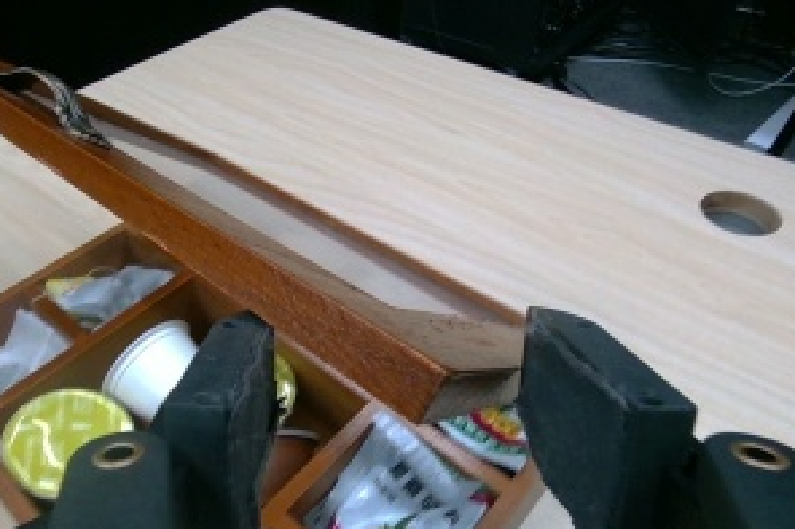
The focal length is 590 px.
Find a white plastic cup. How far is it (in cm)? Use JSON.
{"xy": [149, 369], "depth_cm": 26.8}
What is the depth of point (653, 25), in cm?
173.3
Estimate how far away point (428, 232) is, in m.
0.39
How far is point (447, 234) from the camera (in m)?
0.39
